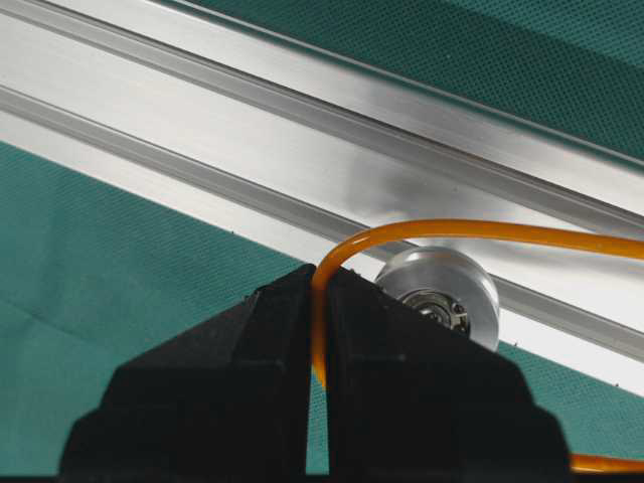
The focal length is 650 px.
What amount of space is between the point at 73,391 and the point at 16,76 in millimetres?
138

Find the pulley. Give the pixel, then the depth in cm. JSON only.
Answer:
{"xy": [438, 292], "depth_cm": 14.7}

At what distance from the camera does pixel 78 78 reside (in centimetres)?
18.8

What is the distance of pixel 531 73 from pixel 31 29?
14.1 cm

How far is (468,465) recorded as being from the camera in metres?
0.067

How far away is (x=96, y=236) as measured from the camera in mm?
239

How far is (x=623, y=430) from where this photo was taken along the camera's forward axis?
0.730 feet

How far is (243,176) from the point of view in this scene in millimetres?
183

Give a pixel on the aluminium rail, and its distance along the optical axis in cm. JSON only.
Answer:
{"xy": [253, 132], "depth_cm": 17.8}

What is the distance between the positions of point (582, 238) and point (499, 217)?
0.021 m

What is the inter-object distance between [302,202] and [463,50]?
6.2 cm

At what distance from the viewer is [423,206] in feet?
0.569

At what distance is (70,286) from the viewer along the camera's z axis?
25.2 cm

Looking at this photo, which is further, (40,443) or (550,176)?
(40,443)

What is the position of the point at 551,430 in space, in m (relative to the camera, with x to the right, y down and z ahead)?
(0.026, 0.020, 0.072)

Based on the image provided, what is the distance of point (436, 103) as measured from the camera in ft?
0.530

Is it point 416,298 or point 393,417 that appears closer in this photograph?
point 393,417

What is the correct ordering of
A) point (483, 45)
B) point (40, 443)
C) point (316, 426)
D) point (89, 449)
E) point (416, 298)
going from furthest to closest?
point (40, 443), point (316, 426), point (483, 45), point (416, 298), point (89, 449)

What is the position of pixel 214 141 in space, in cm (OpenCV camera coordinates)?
(-2.9, -3.1, 18.2)
